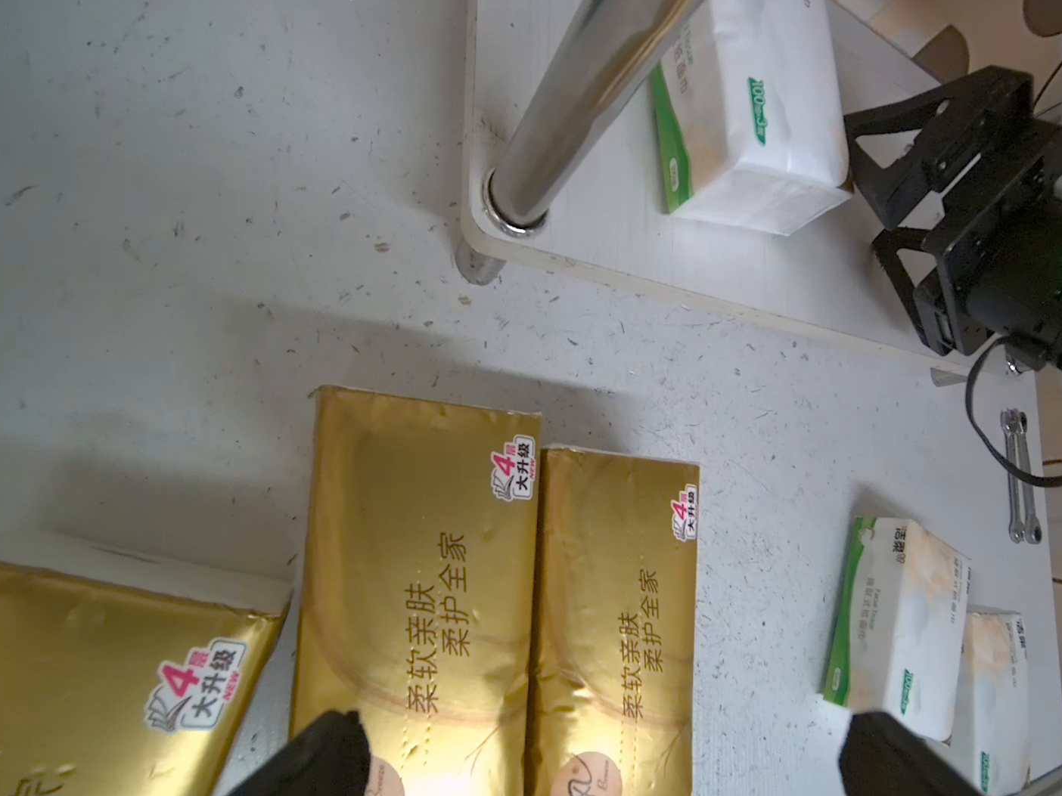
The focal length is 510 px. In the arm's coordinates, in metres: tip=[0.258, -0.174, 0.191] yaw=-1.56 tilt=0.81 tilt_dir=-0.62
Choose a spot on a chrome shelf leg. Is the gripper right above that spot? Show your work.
Chrome shelf leg: at (573, 101)
Going straight down, the gripper lands at: (458, 642)
Offset right in the picture ~ 0.012 m
Offset up in the picture ~ 0.160 m
Picture right, in the arm's axes = (cos(yaw), sin(yaw)) = (cos(-1.56), sin(-1.56)) = (0.011, -1.000)
Picture up, in the arm's axes = (-sin(yaw), cos(yaw)) = (1.000, 0.011)
Move = offset right * picture right + offset up * picture up = 0.012 * (0.011, -1.000) + 0.160 * (1.000, 0.011) = (0.160, -0.010) m
New position = tip + move = (0.258, -0.174) + (0.160, -0.010) = (0.418, -0.184) m
Distance to move = sqrt(0.160**2 + (-0.010)**2) = 0.160 m
Lined up (within 0.02 m)? 0.160 >= 0.02, so no
